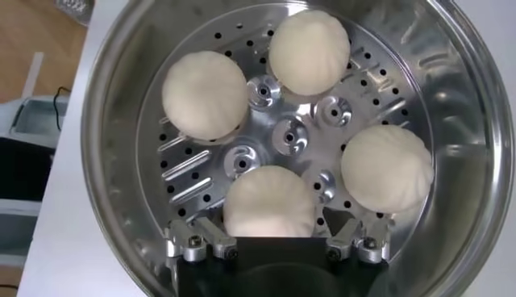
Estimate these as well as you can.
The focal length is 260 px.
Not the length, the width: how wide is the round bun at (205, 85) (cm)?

I'd estimate 7.1 cm.

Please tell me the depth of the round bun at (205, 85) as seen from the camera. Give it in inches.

Somewhere near 8.5 in.

